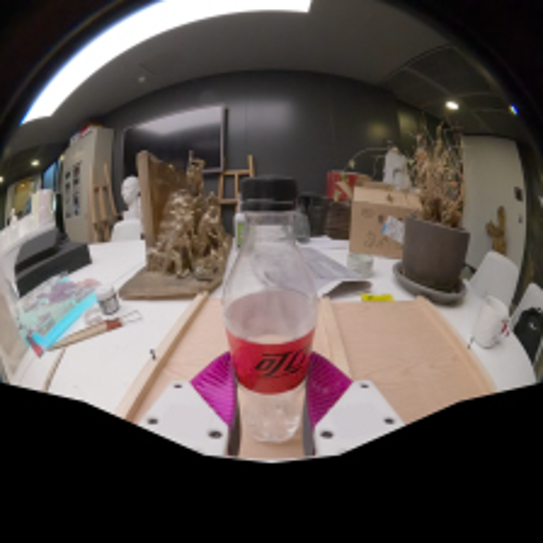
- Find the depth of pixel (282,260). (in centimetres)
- 9.5 cm
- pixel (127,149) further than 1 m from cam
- Yes
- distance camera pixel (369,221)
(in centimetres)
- 75.6 cm
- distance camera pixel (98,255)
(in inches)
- 34.2 in
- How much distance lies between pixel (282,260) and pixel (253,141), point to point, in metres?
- 2.553 m
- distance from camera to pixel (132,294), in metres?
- 0.448 m
